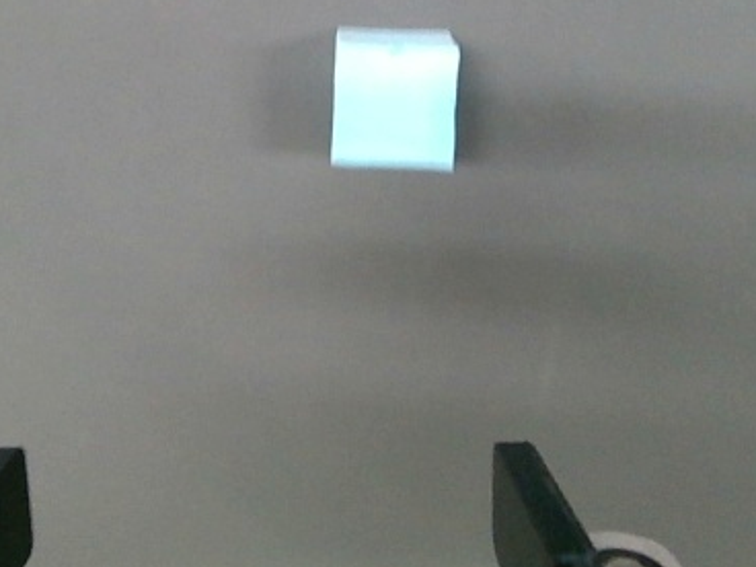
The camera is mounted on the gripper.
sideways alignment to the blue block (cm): right 4.9
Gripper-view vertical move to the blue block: up
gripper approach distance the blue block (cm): 22.5
